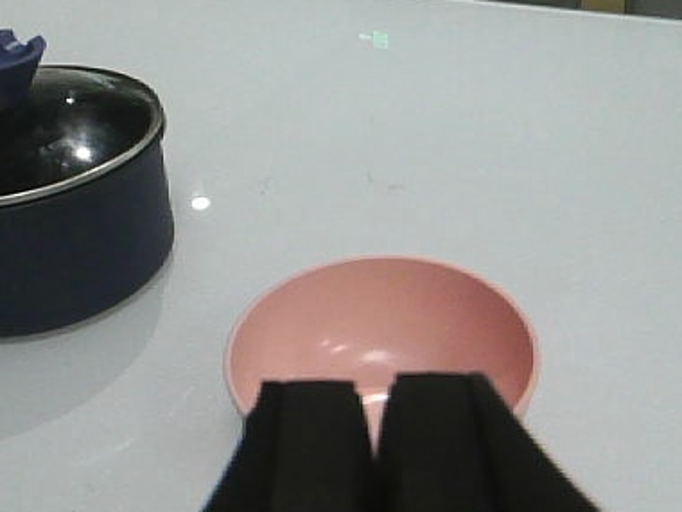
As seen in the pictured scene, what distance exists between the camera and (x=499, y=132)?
2.204 feet

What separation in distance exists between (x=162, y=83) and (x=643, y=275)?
0.453m

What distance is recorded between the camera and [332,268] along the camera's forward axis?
0.435 metres

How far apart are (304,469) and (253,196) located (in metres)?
0.520

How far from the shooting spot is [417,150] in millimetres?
652

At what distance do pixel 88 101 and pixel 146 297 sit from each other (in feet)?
0.399

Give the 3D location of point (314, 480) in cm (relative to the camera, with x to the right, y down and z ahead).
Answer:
(-0.3, 2.2, 8.8)

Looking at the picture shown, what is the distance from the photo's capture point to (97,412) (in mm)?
440

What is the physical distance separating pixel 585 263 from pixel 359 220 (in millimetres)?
145

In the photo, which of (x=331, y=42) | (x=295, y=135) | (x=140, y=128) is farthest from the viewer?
(x=331, y=42)

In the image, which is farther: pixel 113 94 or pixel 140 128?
pixel 113 94

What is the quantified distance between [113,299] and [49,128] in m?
0.101

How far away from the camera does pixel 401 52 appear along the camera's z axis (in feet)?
2.661

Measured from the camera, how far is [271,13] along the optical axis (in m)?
0.915

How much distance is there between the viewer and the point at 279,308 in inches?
16.54

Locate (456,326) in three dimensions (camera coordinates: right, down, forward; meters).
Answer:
(0.056, 0.034, 0.428)

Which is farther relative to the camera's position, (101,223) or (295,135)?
(295,135)

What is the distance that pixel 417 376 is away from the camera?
109 mm

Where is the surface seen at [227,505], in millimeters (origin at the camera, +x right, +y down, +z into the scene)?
(-11, 23, 85)

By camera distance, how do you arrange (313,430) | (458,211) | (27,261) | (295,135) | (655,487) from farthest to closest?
(295,135) → (458,211) → (27,261) → (655,487) → (313,430)

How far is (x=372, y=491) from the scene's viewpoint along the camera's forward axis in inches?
3.68

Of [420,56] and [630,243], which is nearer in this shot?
[630,243]

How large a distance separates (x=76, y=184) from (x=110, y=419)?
117 mm
